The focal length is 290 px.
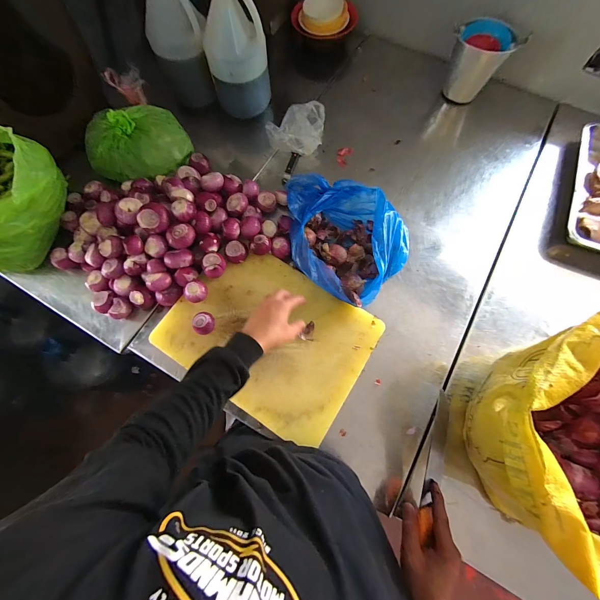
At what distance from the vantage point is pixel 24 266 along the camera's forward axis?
62.3 cm

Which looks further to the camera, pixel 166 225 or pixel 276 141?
pixel 276 141

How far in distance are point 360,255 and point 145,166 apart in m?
0.543

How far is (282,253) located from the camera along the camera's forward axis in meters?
0.639

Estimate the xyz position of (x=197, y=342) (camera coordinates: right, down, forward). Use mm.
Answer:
(-211, 88, 594)

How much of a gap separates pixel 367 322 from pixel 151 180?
60.7 cm

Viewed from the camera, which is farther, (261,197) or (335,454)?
(261,197)

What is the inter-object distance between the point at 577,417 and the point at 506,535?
1.086 ft

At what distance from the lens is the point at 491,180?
73.6 cm

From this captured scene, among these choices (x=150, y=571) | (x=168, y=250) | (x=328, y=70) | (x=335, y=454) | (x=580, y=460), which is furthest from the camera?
(x=328, y=70)

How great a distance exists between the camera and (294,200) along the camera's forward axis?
65.2 cm

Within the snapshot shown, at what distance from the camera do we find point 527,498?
0.934 ft

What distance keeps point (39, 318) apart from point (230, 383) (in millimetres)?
1017

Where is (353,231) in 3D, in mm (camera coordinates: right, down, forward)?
(126, -161, 674)

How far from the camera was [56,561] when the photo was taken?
0.141 m

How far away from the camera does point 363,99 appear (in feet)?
2.725

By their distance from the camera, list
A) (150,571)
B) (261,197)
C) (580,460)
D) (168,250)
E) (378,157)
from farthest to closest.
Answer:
1. (378,157)
2. (261,197)
3. (168,250)
4. (580,460)
5. (150,571)

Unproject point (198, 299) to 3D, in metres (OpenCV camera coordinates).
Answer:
(-0.212, -0.001, 0.599)

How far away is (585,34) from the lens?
70.2 centimetres

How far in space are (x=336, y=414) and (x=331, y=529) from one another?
295 mm

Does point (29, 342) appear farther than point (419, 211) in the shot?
Yes

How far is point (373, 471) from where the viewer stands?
1.769 ft

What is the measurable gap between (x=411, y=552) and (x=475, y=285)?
1.684ft
